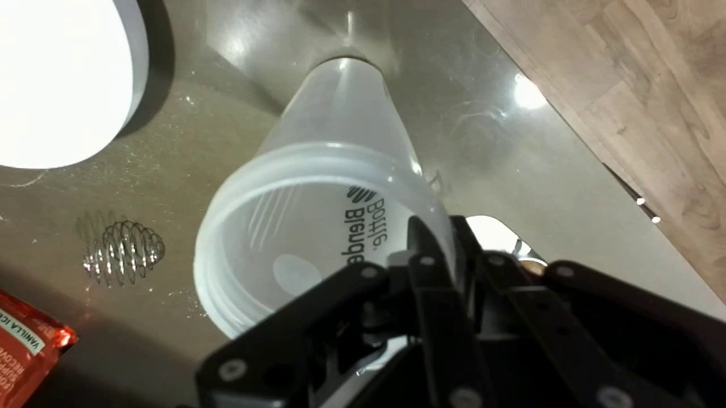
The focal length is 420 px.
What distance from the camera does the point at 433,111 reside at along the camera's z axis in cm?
32.4

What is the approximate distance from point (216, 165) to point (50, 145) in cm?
11.3

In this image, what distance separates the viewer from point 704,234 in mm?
1423

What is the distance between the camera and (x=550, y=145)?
1.120 ft

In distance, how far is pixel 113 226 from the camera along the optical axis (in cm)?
37.9

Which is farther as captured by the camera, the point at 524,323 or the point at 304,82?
the point at 304,82

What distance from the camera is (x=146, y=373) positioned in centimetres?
49.2

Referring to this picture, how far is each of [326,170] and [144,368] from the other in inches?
18.94

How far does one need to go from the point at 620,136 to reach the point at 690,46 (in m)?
0.274

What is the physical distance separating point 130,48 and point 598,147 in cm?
131.4

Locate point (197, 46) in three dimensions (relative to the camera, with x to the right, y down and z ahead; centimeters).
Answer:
(-12.1, -11.3, 29.8)

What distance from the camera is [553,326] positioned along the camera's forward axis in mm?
92

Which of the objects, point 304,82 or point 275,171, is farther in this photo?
point 304,82

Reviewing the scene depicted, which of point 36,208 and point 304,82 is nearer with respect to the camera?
point 304,82

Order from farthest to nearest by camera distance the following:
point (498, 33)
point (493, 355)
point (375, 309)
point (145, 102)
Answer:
point (498, 33) > point (145, 102) > point (375, 309) > point (493, 355)

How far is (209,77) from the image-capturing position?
0.309m

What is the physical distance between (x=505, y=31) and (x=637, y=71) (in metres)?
0.388

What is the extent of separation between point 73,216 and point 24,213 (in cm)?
4.3

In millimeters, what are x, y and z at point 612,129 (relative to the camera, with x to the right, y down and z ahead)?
(721, -221, 1220)

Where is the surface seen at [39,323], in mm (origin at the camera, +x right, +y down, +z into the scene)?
(-332, 121, 424)

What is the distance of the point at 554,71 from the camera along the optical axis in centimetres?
113.0

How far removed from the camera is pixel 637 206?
1.232 ft

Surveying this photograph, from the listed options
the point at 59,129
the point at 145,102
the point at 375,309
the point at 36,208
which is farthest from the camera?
the point at 36,208
